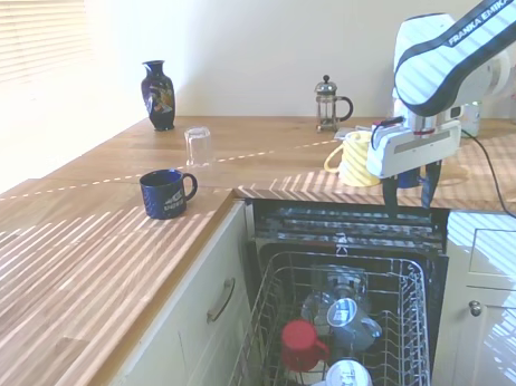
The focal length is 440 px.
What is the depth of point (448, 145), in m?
0.81
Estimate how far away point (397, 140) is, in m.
0.74
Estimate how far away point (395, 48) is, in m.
0.73
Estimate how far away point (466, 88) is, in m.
0.60
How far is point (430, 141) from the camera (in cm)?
78.9
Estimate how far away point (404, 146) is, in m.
0.76
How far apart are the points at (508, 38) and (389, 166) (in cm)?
28.9
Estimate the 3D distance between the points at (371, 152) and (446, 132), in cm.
16.2
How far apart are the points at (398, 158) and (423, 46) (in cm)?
21.9
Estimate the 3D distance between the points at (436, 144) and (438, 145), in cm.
0.7
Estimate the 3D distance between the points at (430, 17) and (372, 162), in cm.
24.2
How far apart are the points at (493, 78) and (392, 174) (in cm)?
22.2
